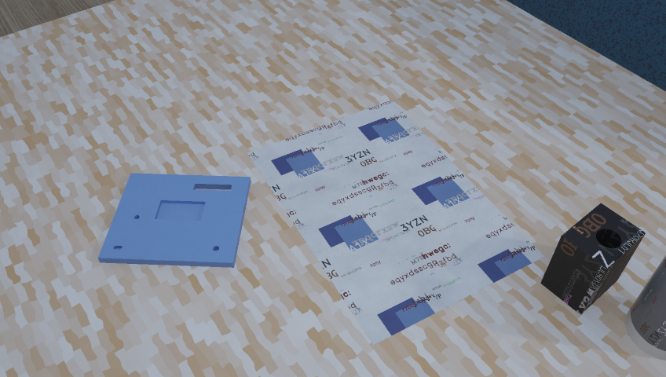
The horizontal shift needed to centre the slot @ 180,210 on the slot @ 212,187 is 4.7 cm.
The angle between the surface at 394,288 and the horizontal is 0 deg.
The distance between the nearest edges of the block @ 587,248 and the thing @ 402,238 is 1.8 cm.
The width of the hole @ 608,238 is 2.3 cm.
